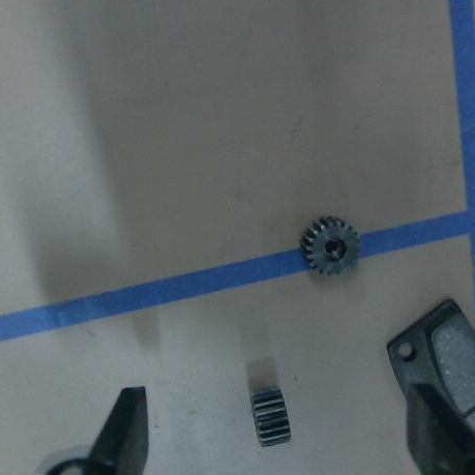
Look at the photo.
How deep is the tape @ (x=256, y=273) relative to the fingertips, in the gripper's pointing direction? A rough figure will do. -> Roughly 3 centimetres.
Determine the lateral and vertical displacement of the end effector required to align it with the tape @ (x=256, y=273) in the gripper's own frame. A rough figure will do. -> Left: 1 centimetre, up: 4 centimetres.
